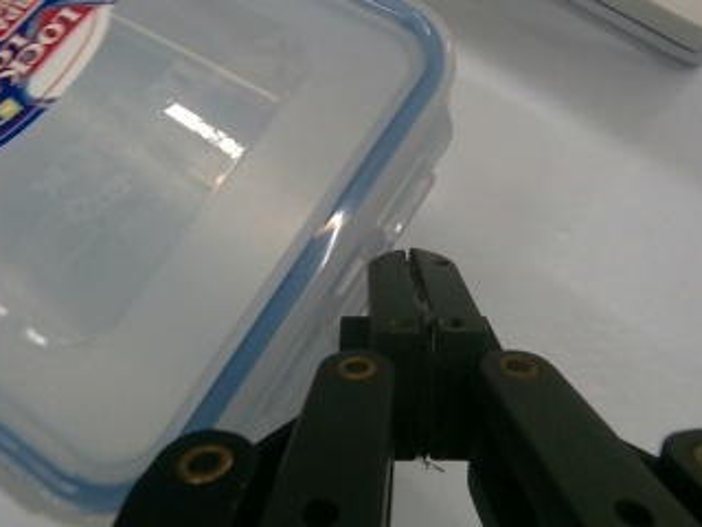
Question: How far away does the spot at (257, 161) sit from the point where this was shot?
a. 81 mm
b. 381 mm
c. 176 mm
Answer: c

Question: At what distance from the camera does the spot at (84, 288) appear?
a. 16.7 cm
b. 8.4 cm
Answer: a

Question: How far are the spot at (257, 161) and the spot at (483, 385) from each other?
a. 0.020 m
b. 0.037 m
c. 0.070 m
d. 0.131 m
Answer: d

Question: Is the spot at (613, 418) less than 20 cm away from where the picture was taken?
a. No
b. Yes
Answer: b

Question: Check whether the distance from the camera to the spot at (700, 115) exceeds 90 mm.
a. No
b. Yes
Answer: b

